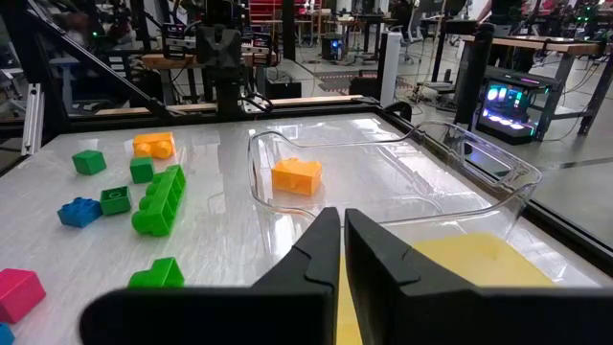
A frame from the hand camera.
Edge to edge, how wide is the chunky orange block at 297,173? ~4.9 centimetres
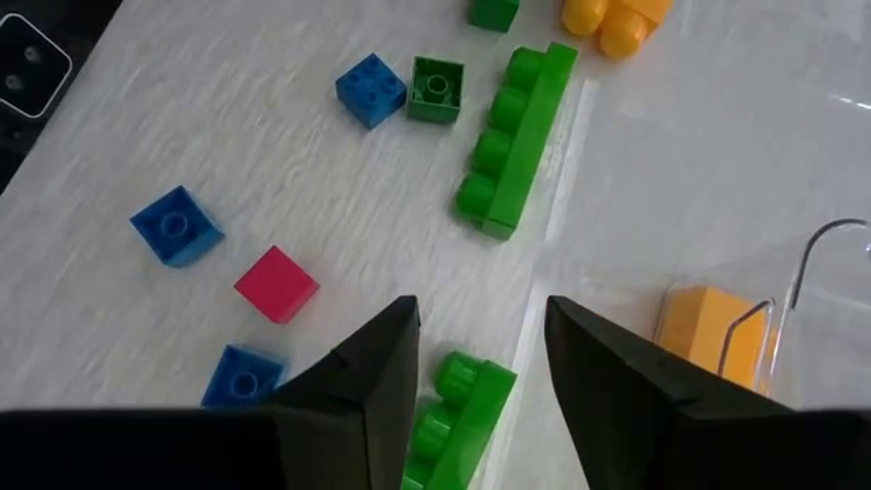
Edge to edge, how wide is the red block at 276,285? ~3.3 centimetres
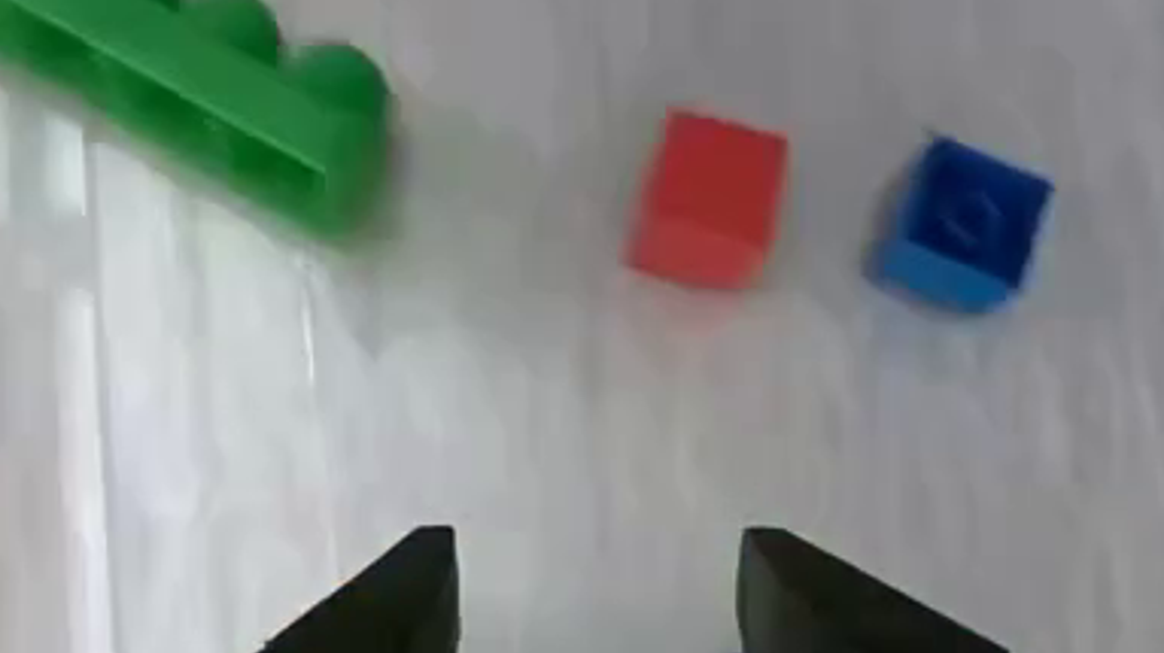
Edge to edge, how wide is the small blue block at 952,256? ~3.2 centimetres
